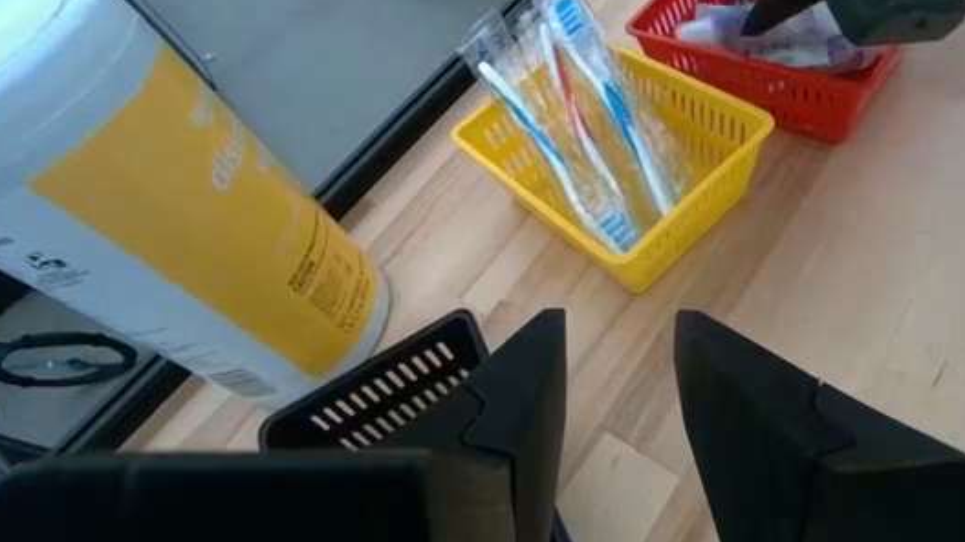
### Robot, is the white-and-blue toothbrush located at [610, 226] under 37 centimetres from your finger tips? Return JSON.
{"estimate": true}

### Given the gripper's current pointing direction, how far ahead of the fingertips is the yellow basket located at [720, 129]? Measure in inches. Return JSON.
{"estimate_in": 9.0}

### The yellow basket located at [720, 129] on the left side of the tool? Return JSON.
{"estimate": false}

